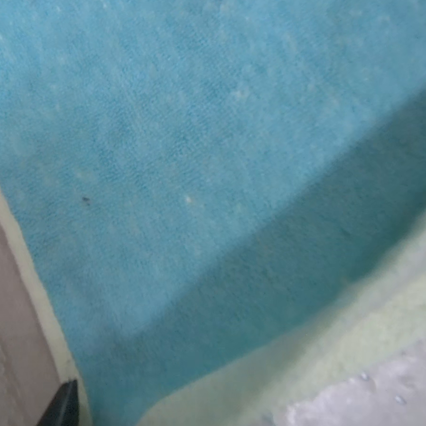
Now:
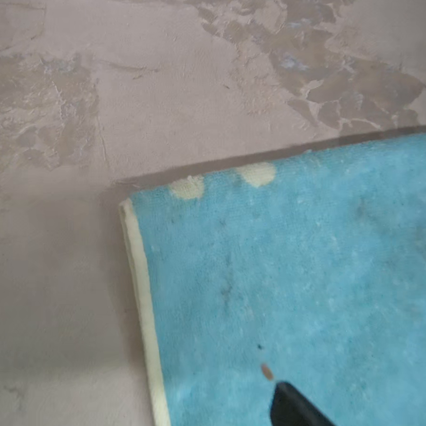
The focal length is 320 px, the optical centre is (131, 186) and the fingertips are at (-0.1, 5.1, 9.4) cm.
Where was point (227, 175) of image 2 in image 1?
out of view
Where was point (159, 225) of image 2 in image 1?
out of view
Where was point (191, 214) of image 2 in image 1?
out of view
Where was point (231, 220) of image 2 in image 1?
out of view
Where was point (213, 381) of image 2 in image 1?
[33, 76]
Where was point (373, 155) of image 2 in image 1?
out of view
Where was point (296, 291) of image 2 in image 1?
out of view
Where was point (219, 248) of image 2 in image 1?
out of view
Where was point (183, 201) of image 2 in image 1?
out of view
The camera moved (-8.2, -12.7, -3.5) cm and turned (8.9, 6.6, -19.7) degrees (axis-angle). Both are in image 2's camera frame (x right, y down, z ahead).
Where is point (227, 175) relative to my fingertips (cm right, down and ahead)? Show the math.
Match in image 1: out of view, so can't triangulate
Depth by eye ≈ 18.6 cm
Right of the camera = (x − centre x) × depth ÷ focal length = (227 − 131) × 18.6 ÷ 320 = 5.6 cm
Down from the camera = (y − centre y) × depth ÷ focal length = (175 − 186) × 18.6 ÷ 320 = -0.6 cm
From the fingertips = (right, down, depth) − fingertips = (5.6, -0.6, 18.6) − (-0.1, 5.1, 9.4) = (5.7, -5.7, 9.2) cm
If I closed now, would that point be between the fingertips? no
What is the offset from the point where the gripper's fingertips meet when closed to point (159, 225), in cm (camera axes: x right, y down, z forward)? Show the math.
Match in image 1: out of view, so can't triangulate
Depth by eye ≈ 17.2 cm
Right of the camera = (x − centre x) × depth ÷ focal length = (159 − 131) × 17.2 ÷ 320 = 1.5 cm
Down from the camera = (y − centre y) × depth ÷ focal length = (225 − 186) × 17.2 ÷ 320 = 2.1 cm
From the fingertips = (right, down, depth) − fingertips = (1.5, 2.1, 17.2) − (-0.1, 5.1, 9.4) = (1.6, -3.0, 7.8) cm
If I closed now, would that point be between the fingertips? no
